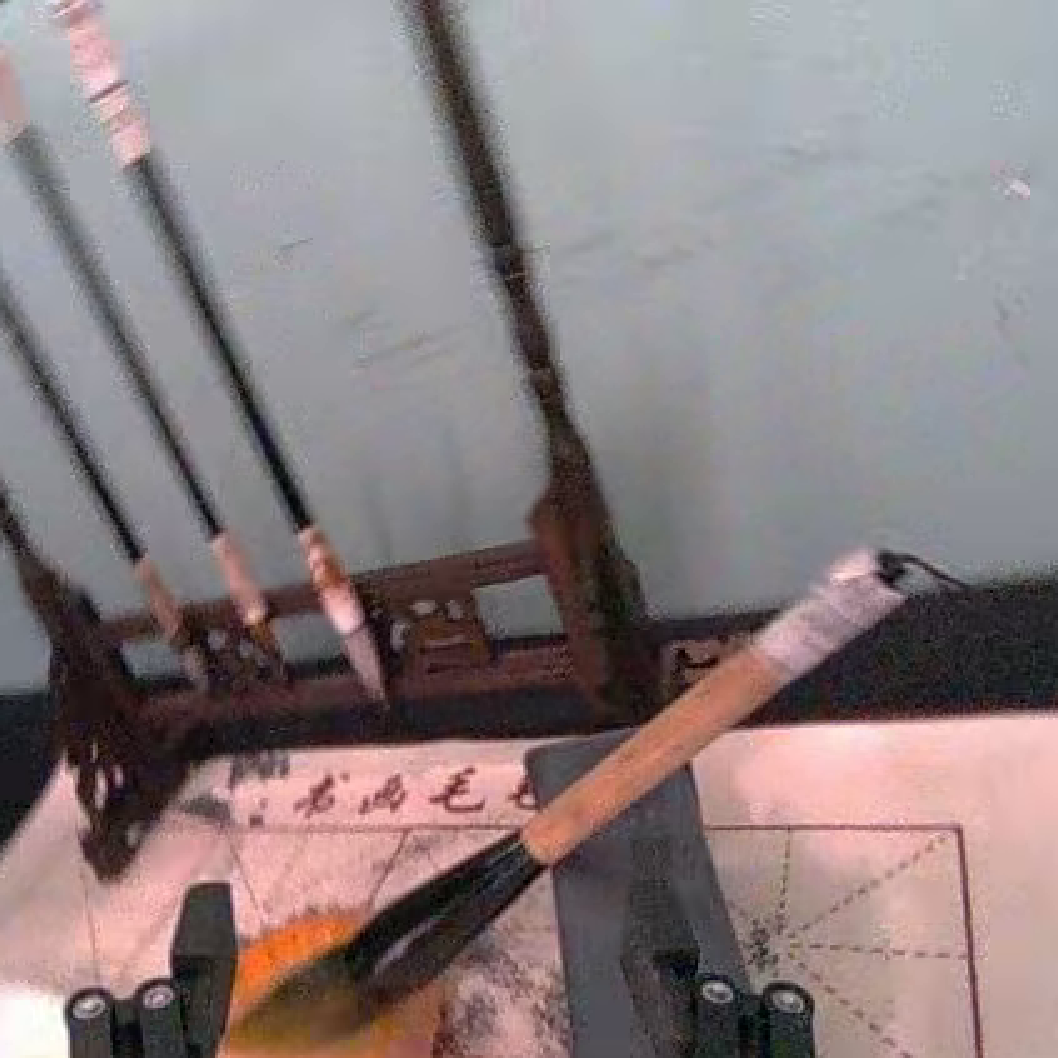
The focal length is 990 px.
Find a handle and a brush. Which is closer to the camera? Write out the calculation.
Handle: at (854, 599), depth ≈ 21.7 cm
Brush: at (408, 944), depth ≈ 28.9 cm
Depths: 21.7 < 28.9
Closer to the camera: handle
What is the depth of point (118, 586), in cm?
61.9
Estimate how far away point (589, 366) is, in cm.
42.8
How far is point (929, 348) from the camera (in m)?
0.37
